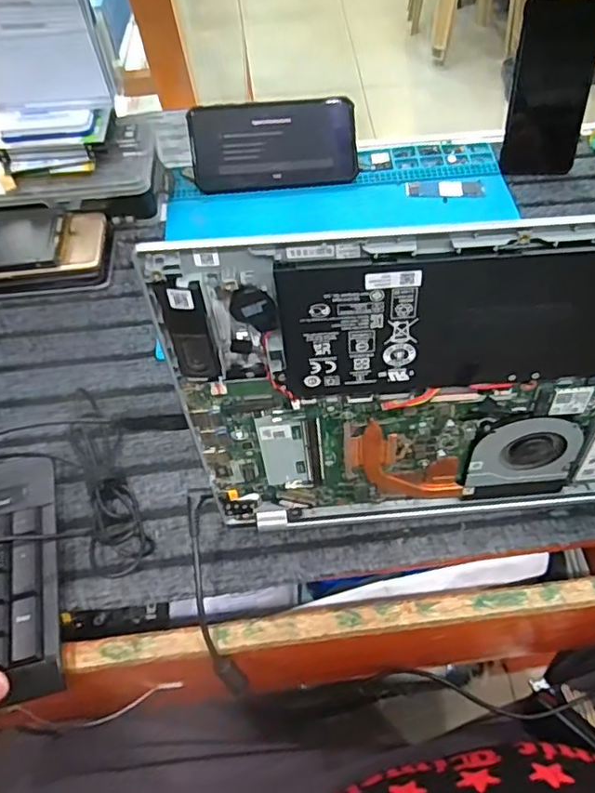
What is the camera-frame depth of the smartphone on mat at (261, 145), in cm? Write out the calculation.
Opposite edges: (190, 149), (356, 136)
Physical size across the line of sight ≈ 16.5 cm
Apparent size = √((356 - 190)² + (149 - 136)²) = 167 px
Focal length ≈ 580 px
Distance = focal length × physical size / apparent size = 580 × 16.5 / 167 = 57.3 cm
